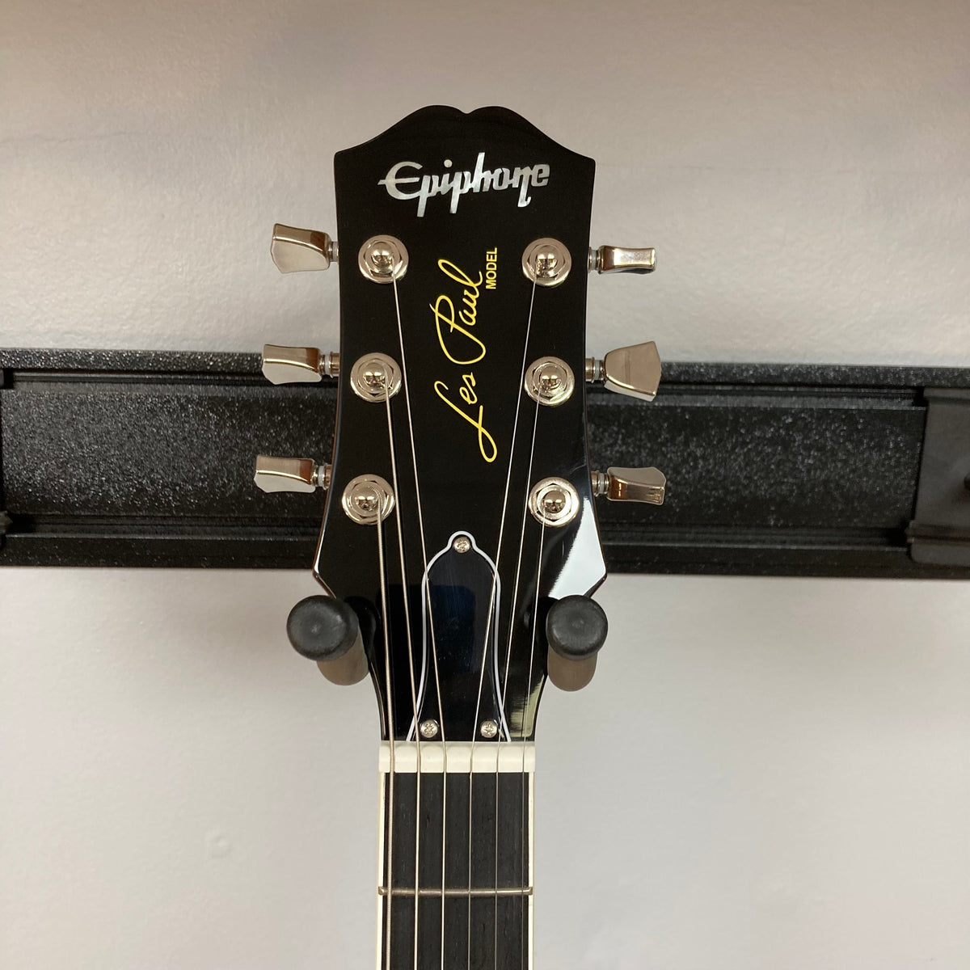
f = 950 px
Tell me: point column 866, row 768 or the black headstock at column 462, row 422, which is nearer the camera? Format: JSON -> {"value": "black headstock at column 462, row 422"}
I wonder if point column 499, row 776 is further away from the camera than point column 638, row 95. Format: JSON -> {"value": false}
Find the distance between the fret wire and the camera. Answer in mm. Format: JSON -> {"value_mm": 272}
